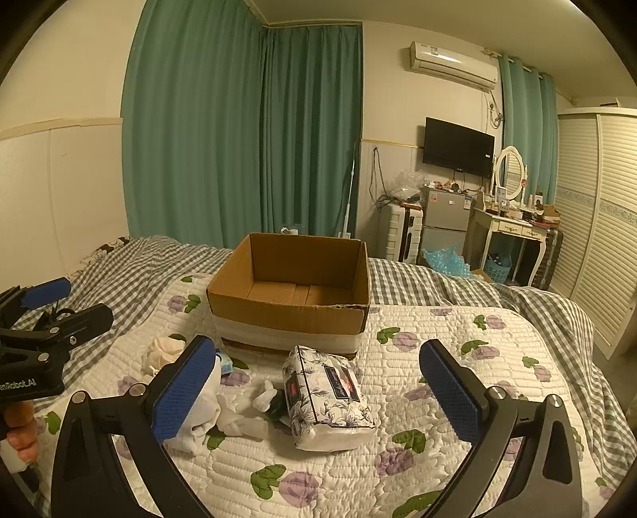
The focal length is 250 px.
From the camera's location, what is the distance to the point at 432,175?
1940 millimetres

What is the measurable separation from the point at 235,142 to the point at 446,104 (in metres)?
1.890

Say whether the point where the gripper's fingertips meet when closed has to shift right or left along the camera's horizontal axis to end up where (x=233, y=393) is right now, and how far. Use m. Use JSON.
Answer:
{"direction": "left", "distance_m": 0.114}

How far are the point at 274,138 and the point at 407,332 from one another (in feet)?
7.140

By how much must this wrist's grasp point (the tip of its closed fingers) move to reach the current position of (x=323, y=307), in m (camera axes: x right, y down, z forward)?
(0.005, 0.012, 0.167)

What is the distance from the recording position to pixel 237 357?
0.356 m

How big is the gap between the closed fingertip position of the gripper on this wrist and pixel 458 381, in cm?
7.7

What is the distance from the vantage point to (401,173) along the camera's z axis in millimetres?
1982

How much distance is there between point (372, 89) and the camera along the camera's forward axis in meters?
1.753

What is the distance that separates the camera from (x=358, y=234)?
7.489ft

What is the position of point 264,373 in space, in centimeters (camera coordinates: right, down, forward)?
(-7.9, 15.5, 33.2)

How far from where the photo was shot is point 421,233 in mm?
1797

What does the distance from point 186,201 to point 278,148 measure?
4.005 feet

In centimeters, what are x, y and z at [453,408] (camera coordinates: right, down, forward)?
(4.9, 5.1, 6.9)

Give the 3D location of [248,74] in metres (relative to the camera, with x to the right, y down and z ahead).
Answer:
(-0.574, -1.583, 1.496)

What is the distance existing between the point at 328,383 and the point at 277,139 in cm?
226.7

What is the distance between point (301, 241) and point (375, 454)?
367 millimetres

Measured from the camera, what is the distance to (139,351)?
1.017 feet

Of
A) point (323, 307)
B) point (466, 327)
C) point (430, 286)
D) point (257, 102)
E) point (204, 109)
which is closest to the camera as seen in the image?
point (323, 307)

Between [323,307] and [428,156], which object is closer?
[323,307]

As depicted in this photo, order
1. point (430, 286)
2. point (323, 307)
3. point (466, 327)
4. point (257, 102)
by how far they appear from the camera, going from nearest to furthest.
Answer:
point (323, 307) → point (466, 327) → point (430, 286) → point (257, 102)

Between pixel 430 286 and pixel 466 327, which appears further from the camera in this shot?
pixel 430 286

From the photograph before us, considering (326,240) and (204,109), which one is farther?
(204,109)

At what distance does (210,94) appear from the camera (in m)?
1.137

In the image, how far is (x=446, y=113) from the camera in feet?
5.561

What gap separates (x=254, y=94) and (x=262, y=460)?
2.321 m

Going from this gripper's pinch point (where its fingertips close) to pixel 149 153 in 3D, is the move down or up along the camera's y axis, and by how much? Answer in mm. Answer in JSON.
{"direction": "up", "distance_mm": 551}
